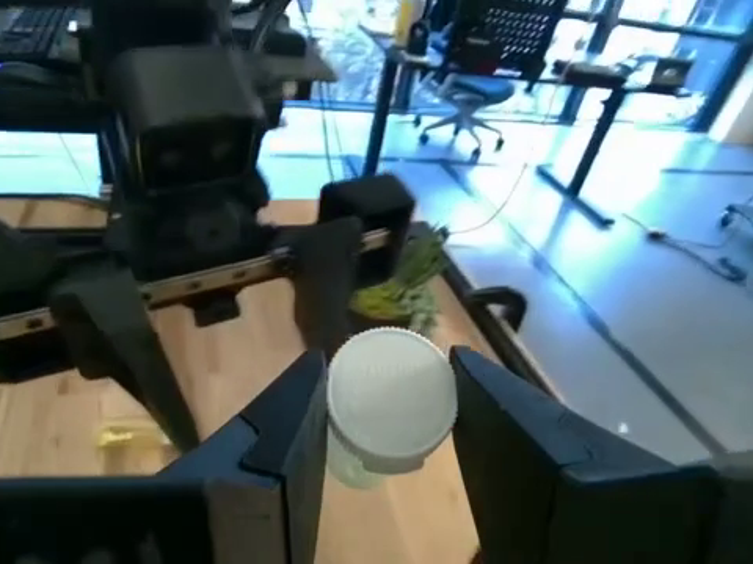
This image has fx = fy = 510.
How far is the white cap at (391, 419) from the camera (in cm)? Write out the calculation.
Physical span ≈ 2.8 cm
Endpoints: (389, 327), (393, 475)
Apparent span = sqrt((393 - 389)^2 + (475 - 327)^2) = 148 px
Distance from the camera = focal length * physical span / apparent span = 510 * 2.8 / 148 = 9.6 cm
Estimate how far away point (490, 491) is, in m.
0.080
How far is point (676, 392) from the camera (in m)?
1.914
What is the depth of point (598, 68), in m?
2.499
